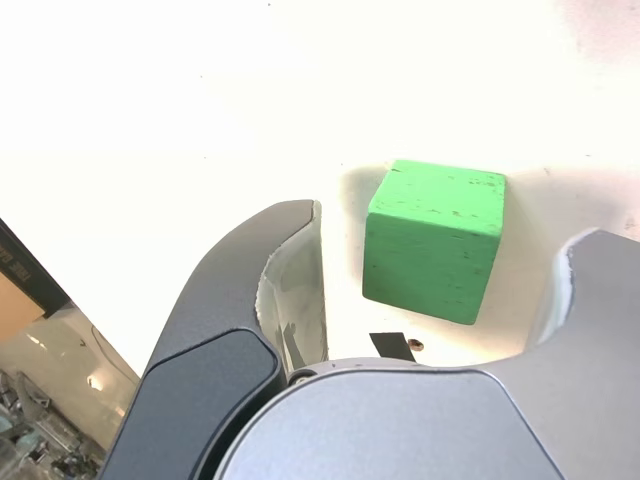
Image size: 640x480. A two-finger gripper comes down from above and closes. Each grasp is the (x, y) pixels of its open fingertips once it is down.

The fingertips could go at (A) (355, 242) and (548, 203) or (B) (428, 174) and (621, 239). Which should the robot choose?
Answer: A

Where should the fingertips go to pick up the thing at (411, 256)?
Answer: [[357, 206], [522, 240]]

